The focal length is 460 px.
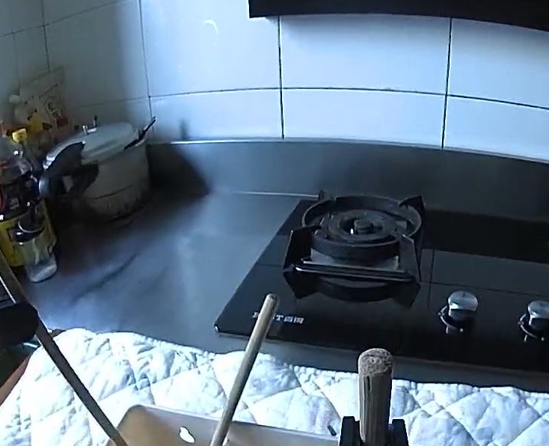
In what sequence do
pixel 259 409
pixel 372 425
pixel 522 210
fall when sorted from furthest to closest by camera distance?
pixel 522 210, pixel 259 409, pixel 372 425

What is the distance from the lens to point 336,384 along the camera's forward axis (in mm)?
456

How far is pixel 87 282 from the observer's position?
76.1 cm

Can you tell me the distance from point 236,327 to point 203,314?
6.7cm

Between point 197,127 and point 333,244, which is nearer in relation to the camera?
point 333,244

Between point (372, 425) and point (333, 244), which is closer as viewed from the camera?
point (372, 425)

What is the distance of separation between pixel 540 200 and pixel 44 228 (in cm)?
94.3

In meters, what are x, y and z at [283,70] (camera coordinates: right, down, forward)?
(0.007, -0.313, 0.911)

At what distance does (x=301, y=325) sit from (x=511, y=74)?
60.1 cm

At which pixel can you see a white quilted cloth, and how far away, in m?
(518, 444), 0.348 m

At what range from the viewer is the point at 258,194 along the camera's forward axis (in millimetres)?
1008

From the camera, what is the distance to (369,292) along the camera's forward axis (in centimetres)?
63.8

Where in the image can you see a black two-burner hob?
(473, 286)

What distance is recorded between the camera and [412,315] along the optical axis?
0.581 meters

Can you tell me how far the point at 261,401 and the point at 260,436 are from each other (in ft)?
0.662

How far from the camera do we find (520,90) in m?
0.757

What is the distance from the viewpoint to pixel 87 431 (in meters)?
0.432

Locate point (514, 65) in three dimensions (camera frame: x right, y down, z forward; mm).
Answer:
(423, -315, 741)

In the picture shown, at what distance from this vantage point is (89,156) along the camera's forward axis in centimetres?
87.6
